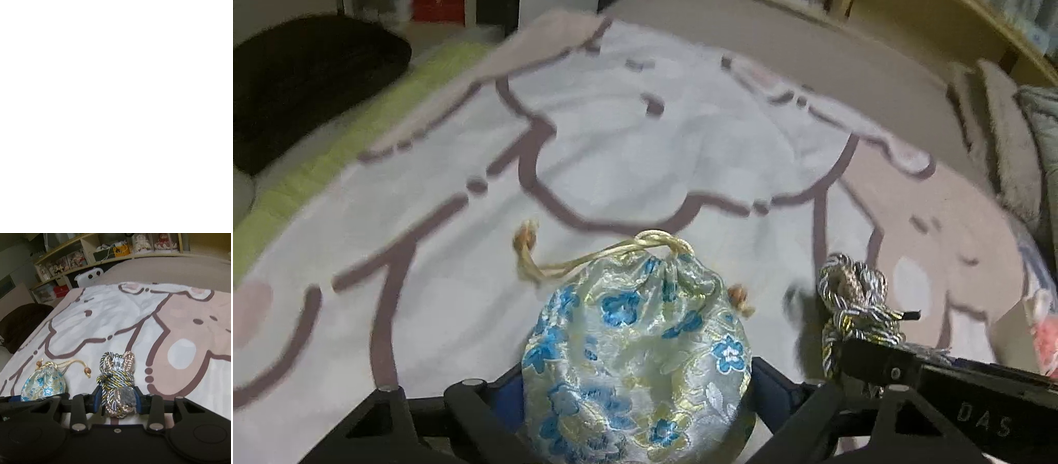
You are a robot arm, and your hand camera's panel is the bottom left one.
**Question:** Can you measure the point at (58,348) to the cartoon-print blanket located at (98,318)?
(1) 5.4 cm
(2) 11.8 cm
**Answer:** 2

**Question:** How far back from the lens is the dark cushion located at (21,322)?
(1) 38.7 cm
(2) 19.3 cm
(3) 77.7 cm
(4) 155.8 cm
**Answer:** 3

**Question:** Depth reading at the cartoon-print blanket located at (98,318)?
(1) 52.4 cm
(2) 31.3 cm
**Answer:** 2

